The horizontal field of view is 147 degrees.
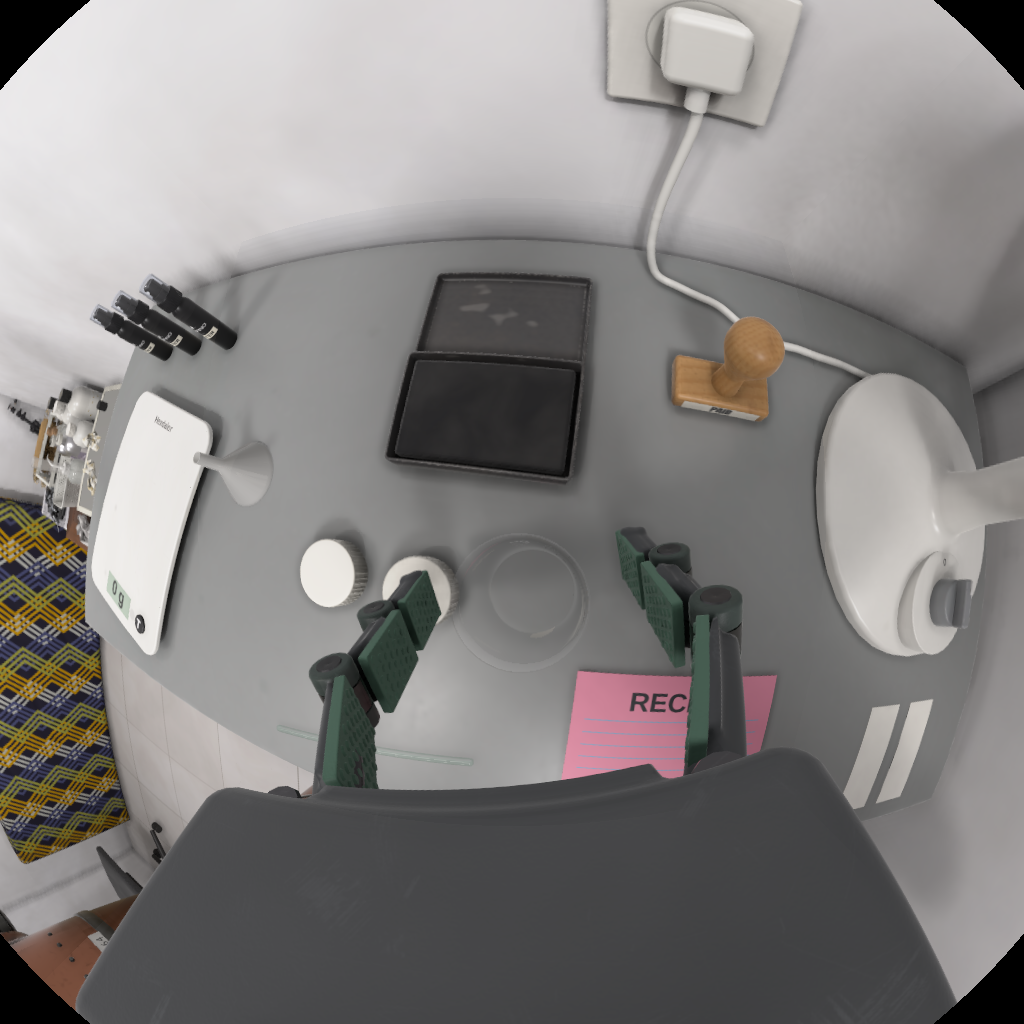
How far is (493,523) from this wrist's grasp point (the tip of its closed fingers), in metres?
0.070

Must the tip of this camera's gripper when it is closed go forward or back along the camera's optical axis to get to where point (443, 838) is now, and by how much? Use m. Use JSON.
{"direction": "back", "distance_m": 0.133}

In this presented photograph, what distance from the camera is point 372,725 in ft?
0.371

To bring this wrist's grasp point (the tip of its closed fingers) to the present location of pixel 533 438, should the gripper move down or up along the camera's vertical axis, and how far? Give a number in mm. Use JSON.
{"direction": "up", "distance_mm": 74}

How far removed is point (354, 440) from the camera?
249mm

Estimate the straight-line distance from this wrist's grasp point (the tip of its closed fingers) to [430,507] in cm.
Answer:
9.4

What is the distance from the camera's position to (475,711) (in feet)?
0.712

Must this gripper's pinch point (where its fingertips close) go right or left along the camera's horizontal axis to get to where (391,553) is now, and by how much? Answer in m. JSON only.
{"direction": "left", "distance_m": 0.079}

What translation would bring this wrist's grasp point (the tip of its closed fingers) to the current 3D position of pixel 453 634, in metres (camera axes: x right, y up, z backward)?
(-0.039, -0.038, -0.058)

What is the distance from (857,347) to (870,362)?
0.016 meters

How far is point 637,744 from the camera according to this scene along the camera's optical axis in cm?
20.0

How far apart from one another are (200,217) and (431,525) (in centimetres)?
34.9

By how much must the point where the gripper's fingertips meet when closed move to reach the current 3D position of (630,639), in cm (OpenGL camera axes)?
(6.2, -3.9, -4.4)

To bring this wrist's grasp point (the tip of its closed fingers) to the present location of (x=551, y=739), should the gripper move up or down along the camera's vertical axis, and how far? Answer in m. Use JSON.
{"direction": "down", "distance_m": 0.101}

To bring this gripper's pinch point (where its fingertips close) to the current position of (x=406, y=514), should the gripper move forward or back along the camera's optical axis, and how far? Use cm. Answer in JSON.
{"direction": "forward", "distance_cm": 7.0}

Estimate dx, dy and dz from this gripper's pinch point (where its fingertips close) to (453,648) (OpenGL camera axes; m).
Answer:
(-0.039, -0.047, -0.057)

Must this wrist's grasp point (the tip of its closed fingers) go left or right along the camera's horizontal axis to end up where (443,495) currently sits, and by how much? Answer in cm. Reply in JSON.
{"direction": "left", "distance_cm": 4.6}

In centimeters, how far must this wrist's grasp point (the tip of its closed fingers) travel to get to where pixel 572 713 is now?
9.6

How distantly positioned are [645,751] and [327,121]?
431mm

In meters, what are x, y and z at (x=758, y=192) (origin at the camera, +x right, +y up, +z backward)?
(0.152, 0.197, -0.156)
